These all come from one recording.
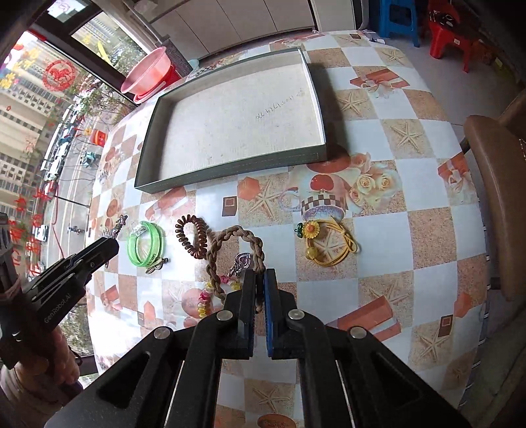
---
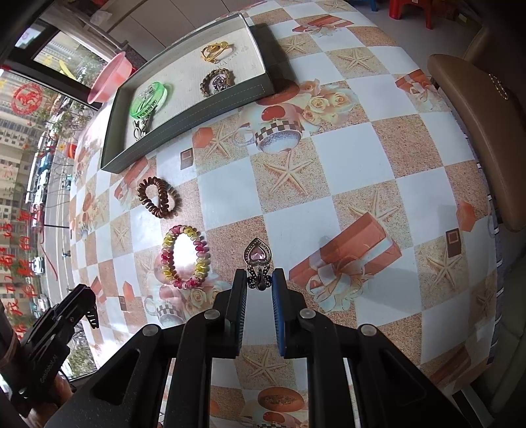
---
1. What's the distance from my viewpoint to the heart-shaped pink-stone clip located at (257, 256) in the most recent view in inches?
5.2 in.
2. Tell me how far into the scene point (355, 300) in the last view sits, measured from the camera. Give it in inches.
6.2 in.
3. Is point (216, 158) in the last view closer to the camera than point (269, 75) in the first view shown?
Yep.
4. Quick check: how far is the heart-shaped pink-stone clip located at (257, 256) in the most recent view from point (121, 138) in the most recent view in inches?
13.7 in.
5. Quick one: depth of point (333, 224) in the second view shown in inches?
6.7 in.
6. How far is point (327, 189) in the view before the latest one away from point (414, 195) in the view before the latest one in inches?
4.2 in.
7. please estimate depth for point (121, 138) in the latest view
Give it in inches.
11.4 in.
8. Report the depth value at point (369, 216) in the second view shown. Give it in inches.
6.3 in.
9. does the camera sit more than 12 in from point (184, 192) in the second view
Nope.
